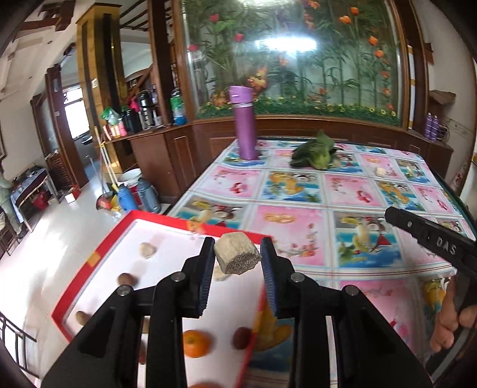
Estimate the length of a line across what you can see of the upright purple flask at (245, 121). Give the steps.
Physical size ≈ 5.9 cm
Edges: (234, 123), (255, 121)
Size in the image = sqrt((255 - 234)^2 + (123 - 121)^2) = 21 px
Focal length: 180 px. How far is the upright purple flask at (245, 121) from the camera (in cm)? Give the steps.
Distance = focal length * physical size / size in the image = 180 * 5.9 / 21 = 50.6 cm
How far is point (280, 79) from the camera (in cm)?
111.2
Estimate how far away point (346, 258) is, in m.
0.226
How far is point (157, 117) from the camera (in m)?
1.467
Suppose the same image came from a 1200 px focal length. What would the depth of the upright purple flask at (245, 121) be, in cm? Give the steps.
Distance = focal length * physical size / size in the image = 1200 * 5.9 / 21 = 337.1 cm
